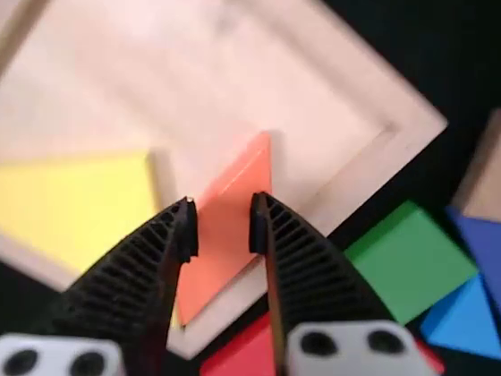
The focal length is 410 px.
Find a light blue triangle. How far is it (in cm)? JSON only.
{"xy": [465, 320], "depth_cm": 15.1}
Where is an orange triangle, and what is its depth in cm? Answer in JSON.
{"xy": [231, 190], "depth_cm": 12.0}
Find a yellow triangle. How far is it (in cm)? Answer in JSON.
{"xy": [63, 203], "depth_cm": 12.5}
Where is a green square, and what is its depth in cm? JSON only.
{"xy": [407, 258], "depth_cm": 13.8}
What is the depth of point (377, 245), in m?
0.136
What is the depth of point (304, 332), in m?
0.075
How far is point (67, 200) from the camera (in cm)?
12.5
